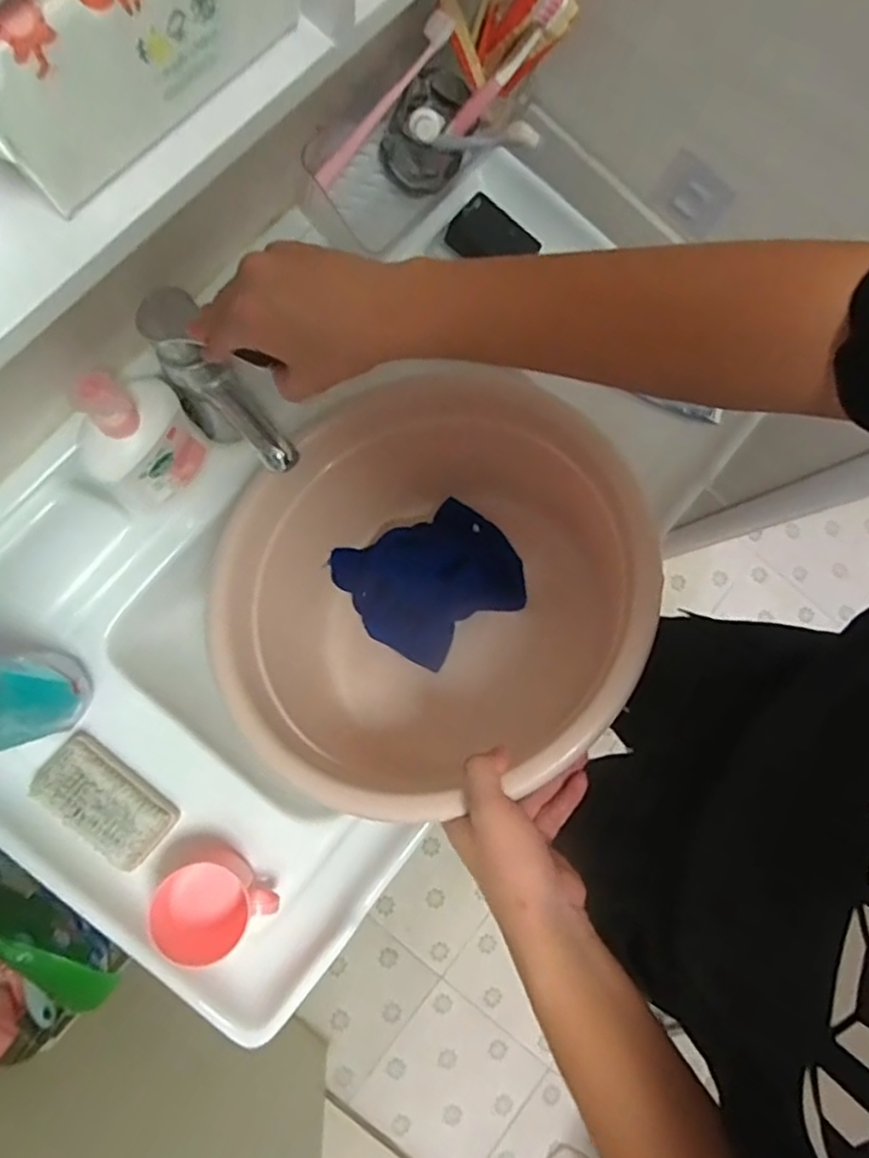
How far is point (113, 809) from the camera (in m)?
0.556
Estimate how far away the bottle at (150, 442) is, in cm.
55.4
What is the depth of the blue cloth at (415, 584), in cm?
63.9
